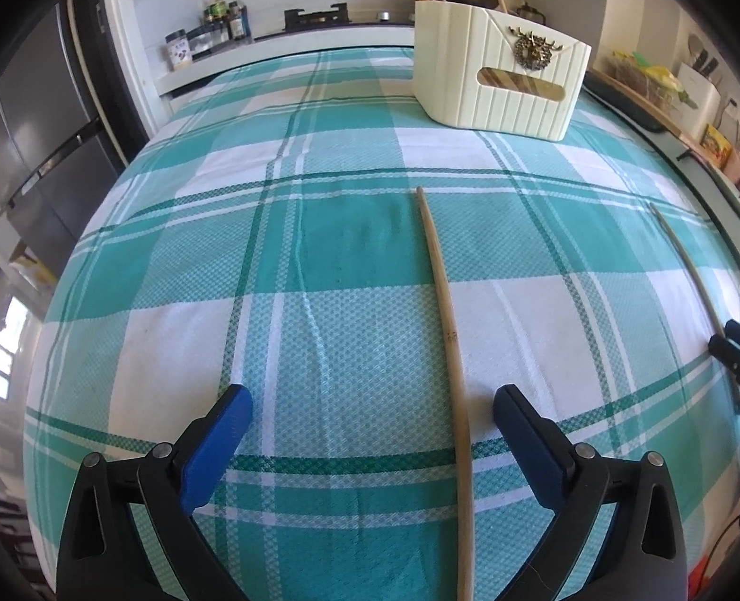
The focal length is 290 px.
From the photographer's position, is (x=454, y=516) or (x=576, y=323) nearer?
(x=454, y=516)

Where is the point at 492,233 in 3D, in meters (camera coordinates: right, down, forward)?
(0.070, -0.039, 0.155)

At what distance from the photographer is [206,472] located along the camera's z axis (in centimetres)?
6.6

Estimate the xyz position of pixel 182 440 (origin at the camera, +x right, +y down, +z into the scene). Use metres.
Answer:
(-0.057, 0.043, 0.068)

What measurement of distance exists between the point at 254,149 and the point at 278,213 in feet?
0.337

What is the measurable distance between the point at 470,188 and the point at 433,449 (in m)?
0.160

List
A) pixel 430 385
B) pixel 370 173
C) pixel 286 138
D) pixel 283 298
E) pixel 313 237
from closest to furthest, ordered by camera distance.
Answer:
1. pixel 430 385
2. pixel 283 298
3. pixel 313 237
4. pixel 370 173
5. pixel 286 138

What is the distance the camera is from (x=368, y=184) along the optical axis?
0.180 meters

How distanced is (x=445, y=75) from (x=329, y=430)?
273 mm

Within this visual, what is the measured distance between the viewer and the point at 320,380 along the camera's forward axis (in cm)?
11.4

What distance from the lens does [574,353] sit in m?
0.115

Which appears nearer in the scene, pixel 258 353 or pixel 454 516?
pixel 454 516

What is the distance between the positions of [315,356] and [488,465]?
84mm

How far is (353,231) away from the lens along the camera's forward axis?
0.157m

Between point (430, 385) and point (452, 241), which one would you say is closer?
point (430, 385)

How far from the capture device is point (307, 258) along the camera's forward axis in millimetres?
147

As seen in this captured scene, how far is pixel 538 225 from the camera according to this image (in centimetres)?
16.0

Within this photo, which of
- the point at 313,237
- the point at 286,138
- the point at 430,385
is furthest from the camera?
the point at 286,138

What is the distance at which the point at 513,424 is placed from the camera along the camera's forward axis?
0.086 meters

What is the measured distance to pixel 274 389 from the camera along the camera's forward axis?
0.112 metres

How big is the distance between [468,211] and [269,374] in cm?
14.3

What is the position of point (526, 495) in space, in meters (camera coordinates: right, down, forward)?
(0.062, 0.077, 0.084)

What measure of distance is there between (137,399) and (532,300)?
20.7cm
